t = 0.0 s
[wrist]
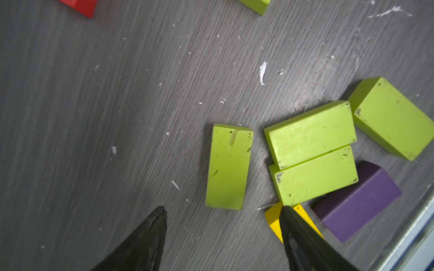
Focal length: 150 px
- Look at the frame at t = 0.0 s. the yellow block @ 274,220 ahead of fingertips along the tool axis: 15 mm
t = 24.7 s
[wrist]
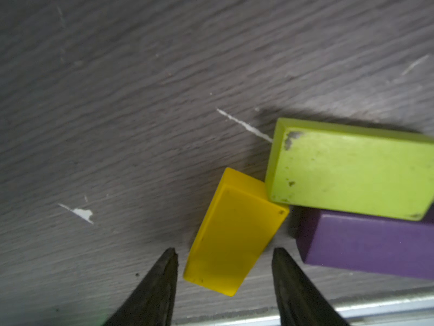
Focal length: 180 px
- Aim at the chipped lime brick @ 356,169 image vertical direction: Up
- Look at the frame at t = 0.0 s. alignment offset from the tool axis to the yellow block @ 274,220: 42 mm right; 27 mm down
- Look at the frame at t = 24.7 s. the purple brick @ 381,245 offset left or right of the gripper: 68 mm right
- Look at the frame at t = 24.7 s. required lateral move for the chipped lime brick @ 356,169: Right
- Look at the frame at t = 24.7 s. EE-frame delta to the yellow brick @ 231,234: 4 mm right; 22 mm up; 4 mm back
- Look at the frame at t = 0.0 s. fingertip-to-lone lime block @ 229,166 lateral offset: 6 mm right
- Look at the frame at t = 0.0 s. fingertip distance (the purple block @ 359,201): 110 mm
